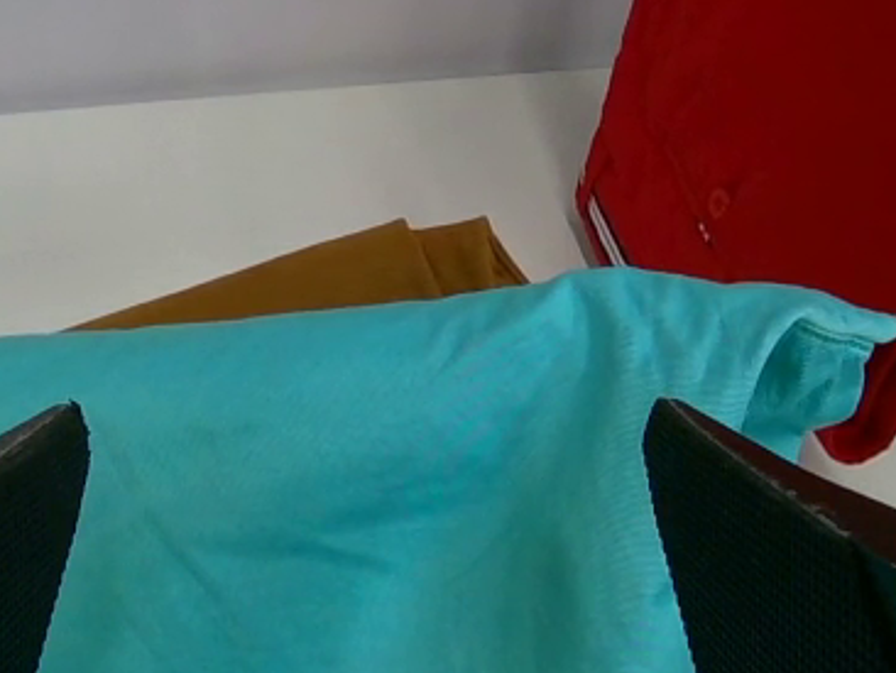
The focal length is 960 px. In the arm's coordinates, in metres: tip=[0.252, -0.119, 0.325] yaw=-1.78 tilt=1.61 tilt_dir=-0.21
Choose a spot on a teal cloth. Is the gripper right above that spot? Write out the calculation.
Teal cloth: at (317, 549)
Going straight down, the gripper lands at: (351, 663)
Error right in the picture ≈ -0.008 m
Error up in the picture ≈ 0.021 m
Picture right, in the arm's axes = (cos(yaw), sin(yaw)) = (cos(-1.78), sin(-1.78)) = (-0.208, -0.978)
Picture up, in the arm's axes = (-sin(yaw), cos(yaw)) = (0.978, -0.208)
Move = error right * picture right + error up * picture up = -0.008 * (-0.208, -0.978) + 0.021 * (0.978, -0.208) = (0.022, 0.003) m
New position = tip + move = (0.252, -0.119) + (0.022, 0.003) = (0.274, -0.116) m
Length of the move = sqrt(0.022^2 + 0.003^2) = 0.022 m
Lined up (within 0.02 m)? 0.022 >= 0.02, so no
